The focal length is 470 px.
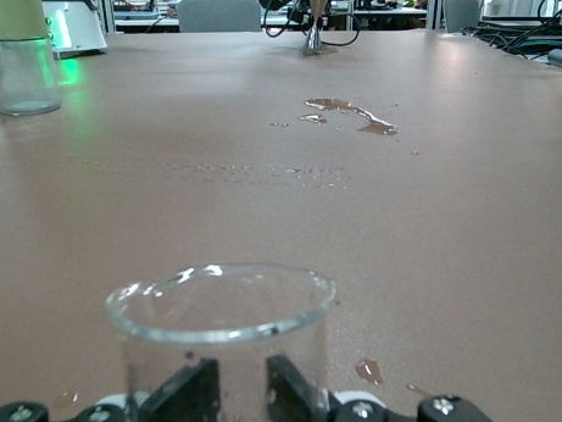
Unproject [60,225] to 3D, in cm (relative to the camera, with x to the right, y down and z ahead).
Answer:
(-13.8, 0.9, 29.3)

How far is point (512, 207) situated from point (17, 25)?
0.526 metres

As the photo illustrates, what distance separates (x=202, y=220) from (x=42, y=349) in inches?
5.03

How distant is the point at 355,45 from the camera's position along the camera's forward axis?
119.5 centimetres

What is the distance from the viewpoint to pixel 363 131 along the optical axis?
0.480 meters

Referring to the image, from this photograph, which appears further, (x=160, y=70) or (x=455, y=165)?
(x=160, y=70)

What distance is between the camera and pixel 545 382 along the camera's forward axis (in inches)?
6.97

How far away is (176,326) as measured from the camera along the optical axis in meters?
0.155

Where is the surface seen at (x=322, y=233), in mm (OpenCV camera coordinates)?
(25, 13, 282)

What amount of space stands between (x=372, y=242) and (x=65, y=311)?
164mm

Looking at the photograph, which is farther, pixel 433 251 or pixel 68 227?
pixel 68 227

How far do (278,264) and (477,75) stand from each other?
688 mm

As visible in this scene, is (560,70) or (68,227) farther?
(560,70)

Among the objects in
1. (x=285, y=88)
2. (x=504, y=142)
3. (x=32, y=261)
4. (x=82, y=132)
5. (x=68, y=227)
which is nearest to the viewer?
(x=32, y=261)

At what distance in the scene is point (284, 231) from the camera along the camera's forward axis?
0.285 m

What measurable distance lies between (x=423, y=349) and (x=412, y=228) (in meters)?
0.107

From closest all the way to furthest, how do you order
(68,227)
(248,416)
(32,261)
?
1. (248,416)
2. (32,261)
3. (68,227)

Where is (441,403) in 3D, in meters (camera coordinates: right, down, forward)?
(0.036, 0.043, 0.106)

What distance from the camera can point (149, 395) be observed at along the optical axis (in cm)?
10.7

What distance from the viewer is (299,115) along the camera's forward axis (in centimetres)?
54.6

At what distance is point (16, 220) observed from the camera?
0.301m

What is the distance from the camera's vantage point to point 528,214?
304mm

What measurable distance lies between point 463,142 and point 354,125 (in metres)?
0.115
